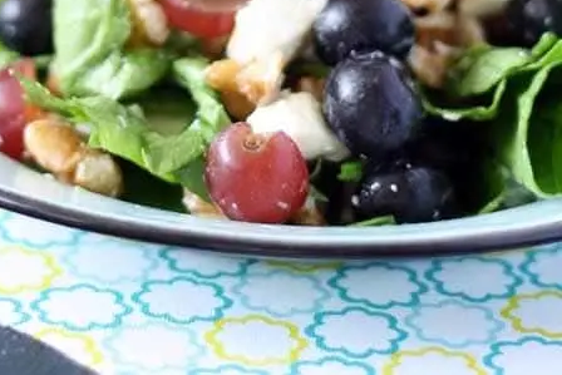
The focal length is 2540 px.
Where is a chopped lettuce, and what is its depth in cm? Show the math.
Pixel: (141, 131)
Edges: (28, 98), (211, 138)
Size in pixels = √((211 - 28)² + (138 - 98)²) = 187 px
Real size ≈ 3.1 cm
Distance from the camera = focal length × real size / size in pixels = 2540 × 3.1 / 187 = 42.1 cm
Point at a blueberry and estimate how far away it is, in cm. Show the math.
Pixel: (373, 104)
Edges: (346, 58), (399, 151)
Size in pixels = √((399 - 346)² + (151 - 58)²) = 107 px
Real size ≈ 1.7 cm
Distance from the camera = focal length × real size / size in pixels = 2540 × 1.7 / 107 = 40.4 cm
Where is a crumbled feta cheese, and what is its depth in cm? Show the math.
Pixel: (300, 126)
Edges: (264, 105), (348, 153)
Size in pixels = √((348 - 264)² + (153 - 105)²) = 97 px
Real size ≈ 1.6 cm
Distance from the camera = focal length × real size / size in pixels = 2540 × 1.6 / 97 = 41.9 cm
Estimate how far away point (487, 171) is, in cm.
42.1
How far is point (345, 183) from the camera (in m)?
0.414
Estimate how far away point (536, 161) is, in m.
0.415
